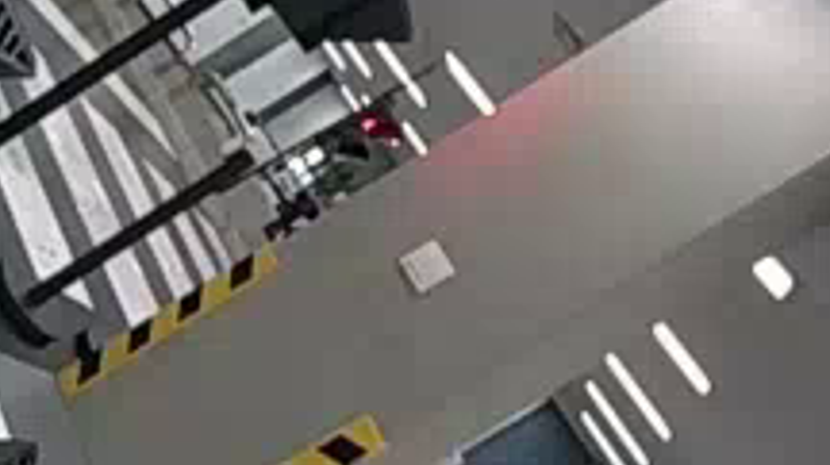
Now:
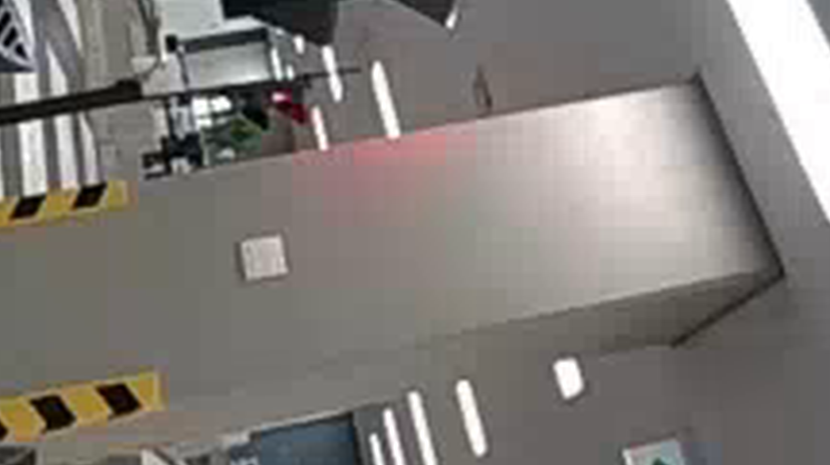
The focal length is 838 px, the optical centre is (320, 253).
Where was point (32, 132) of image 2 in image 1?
[160, 240]
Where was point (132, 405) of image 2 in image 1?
[356, 452]
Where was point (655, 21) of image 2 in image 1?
out of view
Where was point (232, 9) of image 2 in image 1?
[309, 42]
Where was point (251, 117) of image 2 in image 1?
[350, 152]
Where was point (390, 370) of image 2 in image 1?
[589, 333]
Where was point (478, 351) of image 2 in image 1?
[671, 282]
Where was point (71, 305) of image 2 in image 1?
[263, 379]
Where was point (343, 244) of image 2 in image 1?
[499, 222]
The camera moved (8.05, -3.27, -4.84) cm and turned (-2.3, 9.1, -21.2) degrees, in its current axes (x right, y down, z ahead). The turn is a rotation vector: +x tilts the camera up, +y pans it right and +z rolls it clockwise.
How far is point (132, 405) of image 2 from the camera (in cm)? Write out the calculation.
Match in image 1: (356, 452)
Lens distortion: small
Corrected for the turn = (356, 452) rotated by (2.3, -9.1, 21.2) degrees = (157, 395)
Disparity in x = 157 − 132 = 25 px
Pixels from centre = 157 − 320 = -163 px
Depth = (focal length × move right − pixels from centre × move ahead) / disparity = (838 × 8.05 − (-163) × (-4.84)) / 25 = (6745.9 − 788.92) / 25 = 5956.98 / 25 = 238.3 cm
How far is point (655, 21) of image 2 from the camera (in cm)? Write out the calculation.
Match in image 1: out of view, so can't triangulate
Estimated depth ≈ 296.8 cm
